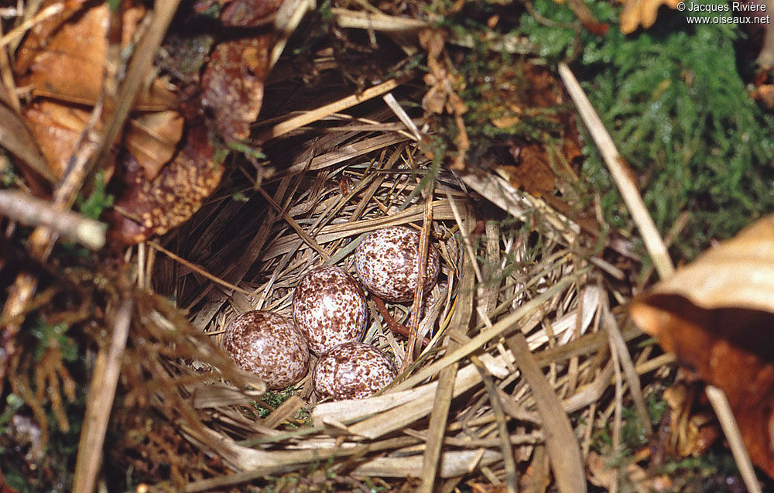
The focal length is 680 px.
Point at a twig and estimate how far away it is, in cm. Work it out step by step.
Pixel: (393, 321)
Edges: (371, 296), (427, 345)
Span in pixels = sqrt((427 - 371)^2 + (345 - 296)^2) = 74 px
Physical span ≈ 1.5 cm
Distance from the camera = focal length * physical span / span in pixels = 680 * 1.5 / 74 = 13.8 cm
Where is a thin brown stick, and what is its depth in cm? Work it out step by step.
Pixel: (419, 281)
Edges: (407, 369), (433, 182)
Span in pixels = sqrt((433 - 407)^2 + (369 - 182)^2) = 189 px
Physical span ≈ 3.6 cm
Distance from the camera = focal length * physical span / span in pixels = 680 * 3.6 / 189 = 13.0 cm
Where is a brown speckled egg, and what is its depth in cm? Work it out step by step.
Pixel: (329, 308)
Edges: (326, 266), (331, 347)
Span in pixels = sqrt((331 - 326)^2 + (347 - 266)^2) = 81 px
Physical span ≈ 1.6 cm
Distance from the camera = focal length * physical span / span in pixels = 680 * 1.6 / 81 = 13.4 cm
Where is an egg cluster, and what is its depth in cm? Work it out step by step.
Pixel: (333, 320)
Edges: (260, 376), (432, 246)
Span in pixels = sqrt((432 - 260)^2 + (376 - 246)^2) = 216 px
Physical span ≈ 4.2 cm
Distance from the camera = focal length * physical span / span in pixels = 680 * 4.2 / 216 = 13.2 cm
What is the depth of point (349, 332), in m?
0.135
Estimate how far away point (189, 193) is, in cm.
9.1
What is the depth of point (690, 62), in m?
0.084
